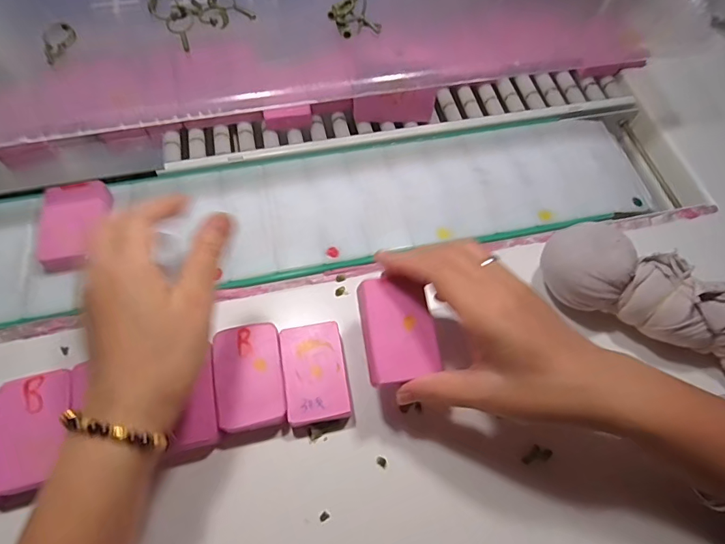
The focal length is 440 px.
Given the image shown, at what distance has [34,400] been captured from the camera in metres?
0.298

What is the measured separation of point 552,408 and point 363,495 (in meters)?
0.139

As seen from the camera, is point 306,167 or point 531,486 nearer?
point 531,486

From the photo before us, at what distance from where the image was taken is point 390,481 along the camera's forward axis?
297mm

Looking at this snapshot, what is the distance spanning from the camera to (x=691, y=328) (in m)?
0.309

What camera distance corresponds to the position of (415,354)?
283 mm

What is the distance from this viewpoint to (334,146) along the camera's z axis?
42.4 centimetres

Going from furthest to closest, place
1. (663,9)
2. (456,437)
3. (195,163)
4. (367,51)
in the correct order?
(663,9) → (195,163) → (367,51) → (456,437)

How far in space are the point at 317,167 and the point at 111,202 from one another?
17.6cm

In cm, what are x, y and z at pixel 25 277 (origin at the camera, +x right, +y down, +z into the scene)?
(-26.3, 0.4, 35.2)

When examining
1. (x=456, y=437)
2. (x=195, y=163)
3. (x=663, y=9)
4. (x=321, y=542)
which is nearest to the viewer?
(x=321, y=542)

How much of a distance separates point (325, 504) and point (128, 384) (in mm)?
152

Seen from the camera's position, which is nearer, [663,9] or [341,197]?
[341,197]

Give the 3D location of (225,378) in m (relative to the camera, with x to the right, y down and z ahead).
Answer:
(-0.094, 0.073, 0.307)

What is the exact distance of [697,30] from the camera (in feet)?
1.604

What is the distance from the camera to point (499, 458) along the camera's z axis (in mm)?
306

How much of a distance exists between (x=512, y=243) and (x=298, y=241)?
186 millimetres

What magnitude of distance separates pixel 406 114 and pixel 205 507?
370mm

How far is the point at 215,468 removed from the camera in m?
0.299

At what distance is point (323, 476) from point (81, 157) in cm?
36.1

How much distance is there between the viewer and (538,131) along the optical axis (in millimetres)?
437

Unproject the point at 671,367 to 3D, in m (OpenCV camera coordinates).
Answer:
(0.243, 0.074, 0.339)

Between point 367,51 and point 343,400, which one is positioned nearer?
point 343,400
